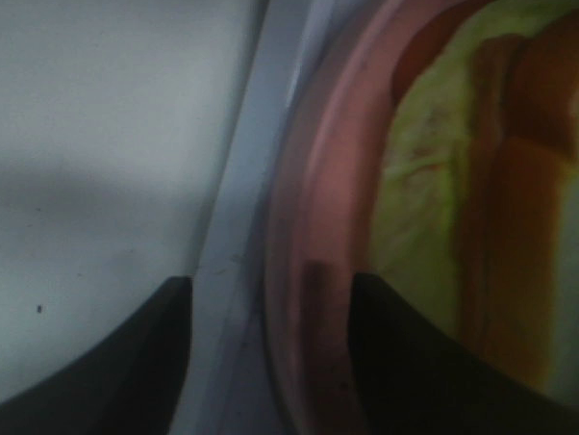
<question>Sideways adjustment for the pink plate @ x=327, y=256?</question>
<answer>0.7 in right</answer>
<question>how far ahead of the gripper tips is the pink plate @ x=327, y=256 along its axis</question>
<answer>Around 0.9 in</answer>
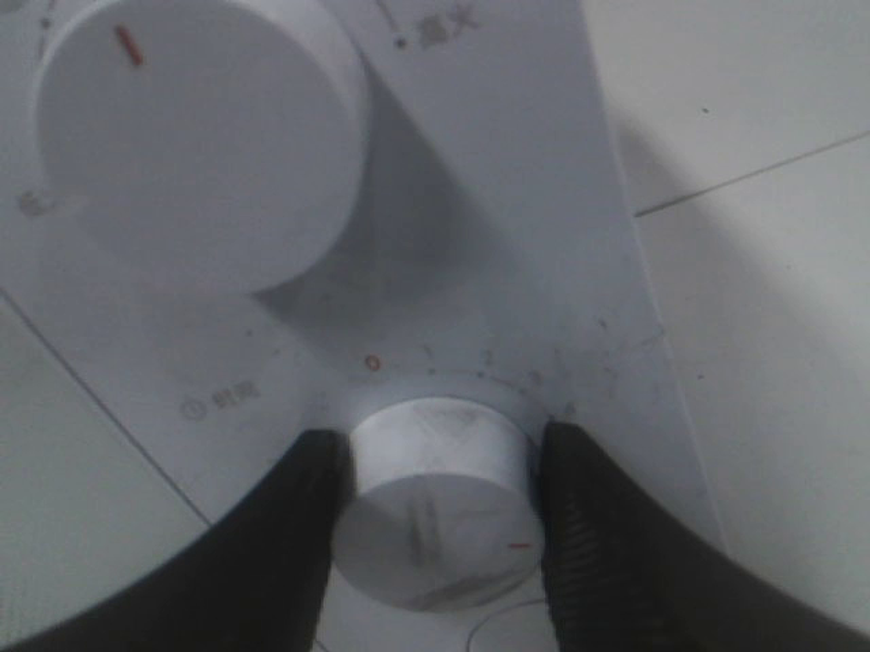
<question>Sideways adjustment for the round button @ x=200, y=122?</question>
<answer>1.0 in left</answer>
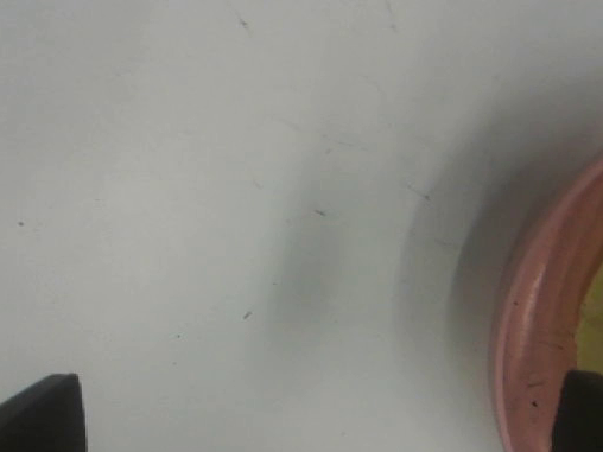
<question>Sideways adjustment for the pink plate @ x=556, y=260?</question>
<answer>3.9 in right</answer>
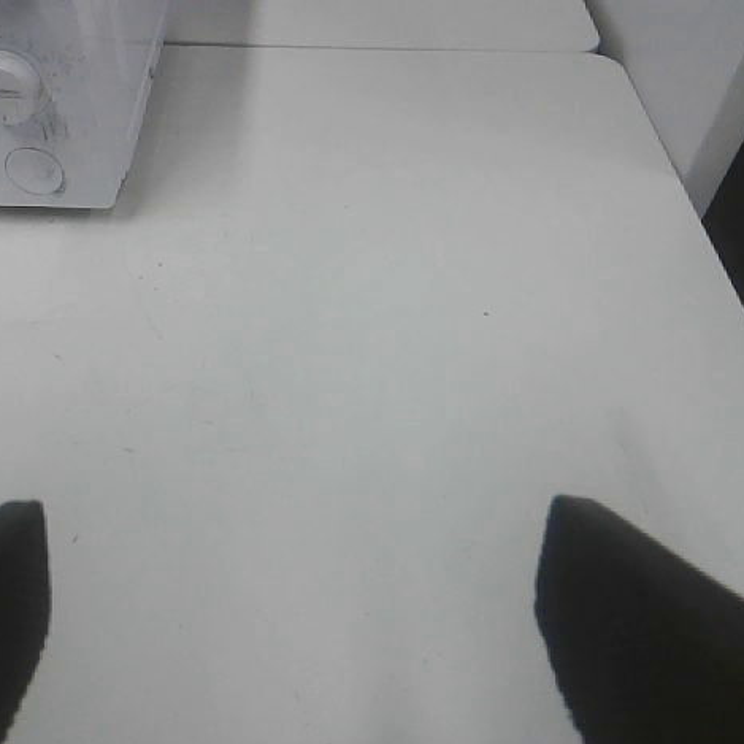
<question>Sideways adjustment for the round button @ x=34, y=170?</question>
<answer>6.0 in left</answer>
